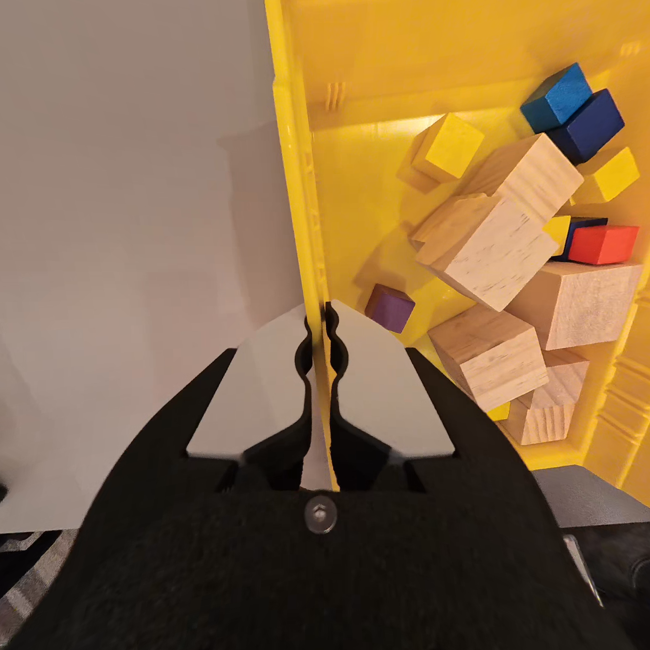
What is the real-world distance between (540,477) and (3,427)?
564mm

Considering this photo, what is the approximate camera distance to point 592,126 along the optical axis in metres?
0.15

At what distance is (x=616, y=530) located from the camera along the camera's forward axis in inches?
18.03

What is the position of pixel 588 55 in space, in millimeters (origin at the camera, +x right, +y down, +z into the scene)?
(140, -143, 145)

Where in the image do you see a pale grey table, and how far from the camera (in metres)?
[123, 176], 0.172 metres

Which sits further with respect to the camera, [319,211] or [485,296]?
[319,211]

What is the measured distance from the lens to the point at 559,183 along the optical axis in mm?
149

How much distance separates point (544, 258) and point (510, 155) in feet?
0.21

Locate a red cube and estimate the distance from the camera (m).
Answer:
[605,244], 0.161 m

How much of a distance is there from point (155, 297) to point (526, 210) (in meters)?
0.25

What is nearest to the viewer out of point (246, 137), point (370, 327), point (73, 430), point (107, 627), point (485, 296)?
point (107, 627)

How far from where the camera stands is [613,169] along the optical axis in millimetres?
154

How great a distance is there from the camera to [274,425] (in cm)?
6.9

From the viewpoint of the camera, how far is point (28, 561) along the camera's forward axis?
0.60 metres

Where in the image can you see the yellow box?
[299, 176]

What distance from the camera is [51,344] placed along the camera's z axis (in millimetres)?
213

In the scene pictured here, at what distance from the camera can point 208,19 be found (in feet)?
0.48

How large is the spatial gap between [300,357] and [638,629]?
0.79m

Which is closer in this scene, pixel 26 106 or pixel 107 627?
pixel 107 627

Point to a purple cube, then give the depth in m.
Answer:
[390,309], 0.187 m

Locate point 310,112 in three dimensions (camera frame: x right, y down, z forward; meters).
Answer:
(-0.008, -0.124, 0.158)
